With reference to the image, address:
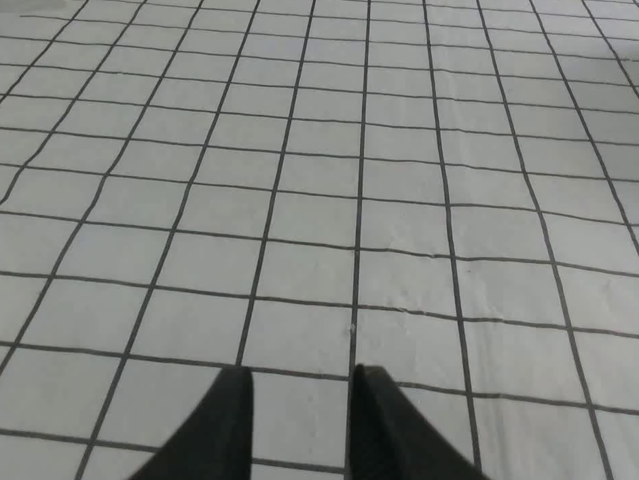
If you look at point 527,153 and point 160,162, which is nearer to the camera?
point 160,162

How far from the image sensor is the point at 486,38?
501 mm

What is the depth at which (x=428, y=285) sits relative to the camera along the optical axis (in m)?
0.297

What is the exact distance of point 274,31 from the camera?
19.41 inches

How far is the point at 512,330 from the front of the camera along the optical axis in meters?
0.281

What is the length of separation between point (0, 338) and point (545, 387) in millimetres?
232

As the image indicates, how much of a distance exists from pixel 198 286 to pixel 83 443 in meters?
0.088

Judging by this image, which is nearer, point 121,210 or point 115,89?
point 121,210

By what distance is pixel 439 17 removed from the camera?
20.80 inches

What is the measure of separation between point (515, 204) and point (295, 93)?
0.167 meters

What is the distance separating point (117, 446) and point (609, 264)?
246 millimetres

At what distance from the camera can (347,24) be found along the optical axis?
1.675 feet

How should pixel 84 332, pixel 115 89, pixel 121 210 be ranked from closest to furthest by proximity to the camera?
pixel 84 332
pixel 121 210
pixel 115 89

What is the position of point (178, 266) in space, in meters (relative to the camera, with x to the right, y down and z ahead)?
(-0.069, 0.013, 0.296)

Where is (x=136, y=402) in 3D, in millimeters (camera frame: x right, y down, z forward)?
(-73, 65, 241)

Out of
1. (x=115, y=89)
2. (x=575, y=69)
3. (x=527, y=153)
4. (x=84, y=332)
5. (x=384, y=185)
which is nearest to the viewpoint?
(x=84, y=332)

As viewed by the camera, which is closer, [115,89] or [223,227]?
[223,227]

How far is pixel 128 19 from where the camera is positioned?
1.622 feet

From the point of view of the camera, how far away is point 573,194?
357 millimetres

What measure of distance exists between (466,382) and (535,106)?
0.788 ft

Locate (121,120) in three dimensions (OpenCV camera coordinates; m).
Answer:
(-0.126, -0.076, 0.387)

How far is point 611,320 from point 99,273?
0.239 m

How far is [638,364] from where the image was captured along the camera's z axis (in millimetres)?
272
